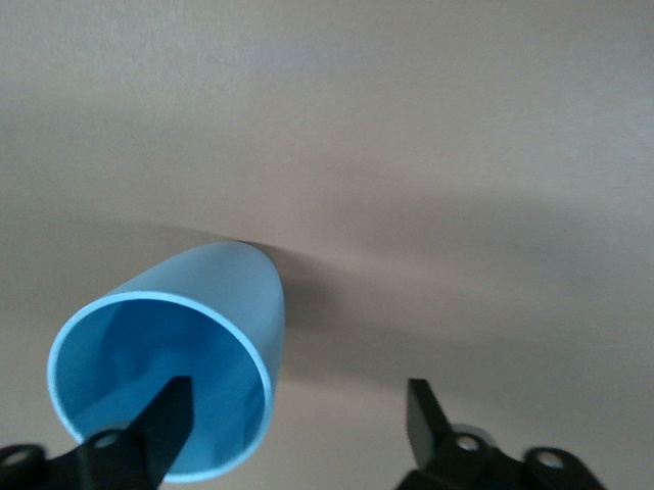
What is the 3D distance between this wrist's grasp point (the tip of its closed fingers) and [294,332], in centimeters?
8.1

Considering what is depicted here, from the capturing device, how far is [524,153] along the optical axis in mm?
208

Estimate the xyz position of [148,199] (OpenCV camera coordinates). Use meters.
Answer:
(-0.103, -0.027, 0.225)

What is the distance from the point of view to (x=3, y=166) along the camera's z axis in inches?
8.82

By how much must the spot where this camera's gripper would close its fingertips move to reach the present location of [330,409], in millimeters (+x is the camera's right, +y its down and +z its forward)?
(11, 48, 95)

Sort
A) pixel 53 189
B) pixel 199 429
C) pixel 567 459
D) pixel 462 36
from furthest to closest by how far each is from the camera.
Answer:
pixel 53 189
pixel 462 36
pixel 199 429
pixel 567 459

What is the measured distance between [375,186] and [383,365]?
0.11 meters

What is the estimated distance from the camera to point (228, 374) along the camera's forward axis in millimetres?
204

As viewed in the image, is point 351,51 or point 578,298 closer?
point 351,51

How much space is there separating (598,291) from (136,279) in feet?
0.80

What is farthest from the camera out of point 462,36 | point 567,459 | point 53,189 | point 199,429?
point 53,189

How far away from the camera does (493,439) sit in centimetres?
25.9

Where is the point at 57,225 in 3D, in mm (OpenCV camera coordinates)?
(-161, -13, 232)

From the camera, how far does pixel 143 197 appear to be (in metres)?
0.23

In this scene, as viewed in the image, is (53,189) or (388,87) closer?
(388,87)

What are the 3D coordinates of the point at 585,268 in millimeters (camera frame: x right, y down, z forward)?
(146, 13, 223)

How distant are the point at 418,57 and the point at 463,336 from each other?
6.27 inches

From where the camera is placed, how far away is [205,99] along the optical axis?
0.683ft

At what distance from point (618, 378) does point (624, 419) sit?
0.03m

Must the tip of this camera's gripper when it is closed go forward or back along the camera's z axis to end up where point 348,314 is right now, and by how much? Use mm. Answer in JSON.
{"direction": "forward", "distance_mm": 75}

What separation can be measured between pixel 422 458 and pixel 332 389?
0.447ft

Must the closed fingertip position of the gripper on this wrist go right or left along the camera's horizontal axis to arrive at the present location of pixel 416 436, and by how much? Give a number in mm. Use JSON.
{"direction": "right", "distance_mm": 40}

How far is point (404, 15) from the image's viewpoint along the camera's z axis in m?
0.19

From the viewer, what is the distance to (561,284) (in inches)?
8.93

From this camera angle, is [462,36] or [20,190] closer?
[462,36]

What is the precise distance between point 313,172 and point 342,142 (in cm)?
2.2

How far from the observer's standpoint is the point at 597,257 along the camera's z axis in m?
0.22
